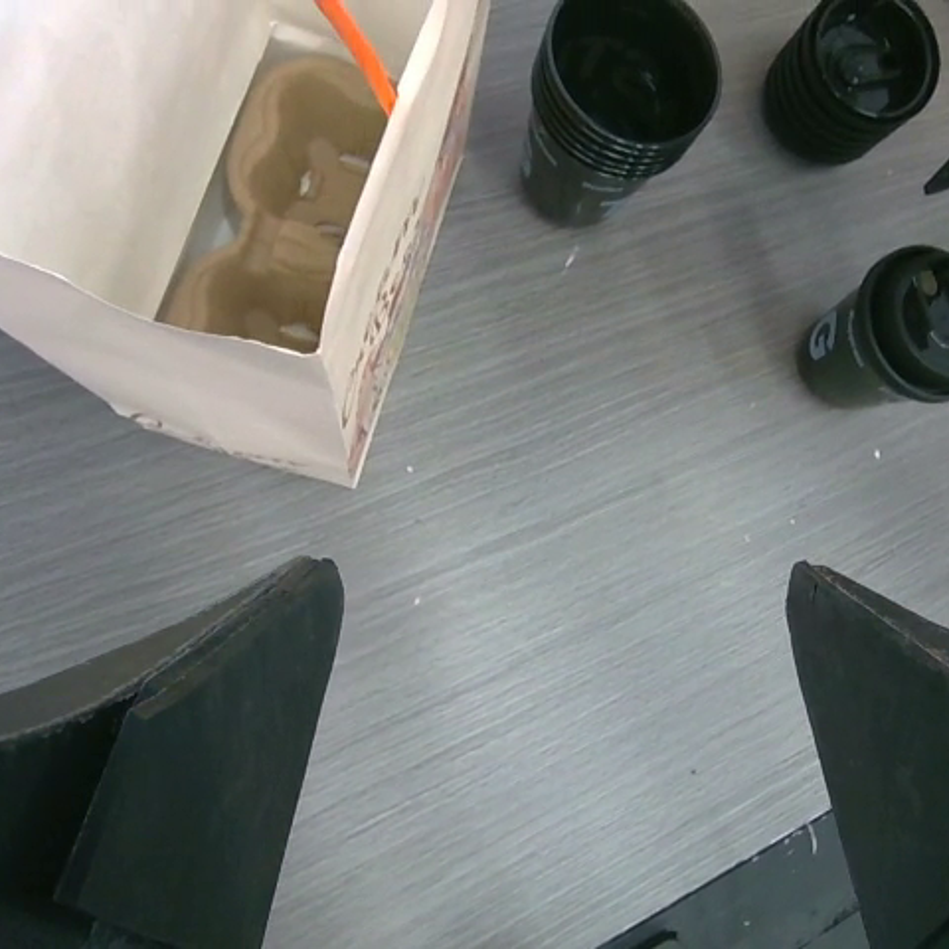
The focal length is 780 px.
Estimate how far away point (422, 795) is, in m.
0.414
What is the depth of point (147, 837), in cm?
8.2
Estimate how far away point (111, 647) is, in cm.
38.2
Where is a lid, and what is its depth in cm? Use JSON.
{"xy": [936, 327], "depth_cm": 41.9}
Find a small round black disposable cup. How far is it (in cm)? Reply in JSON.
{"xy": [627, 74], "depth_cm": 42.0}
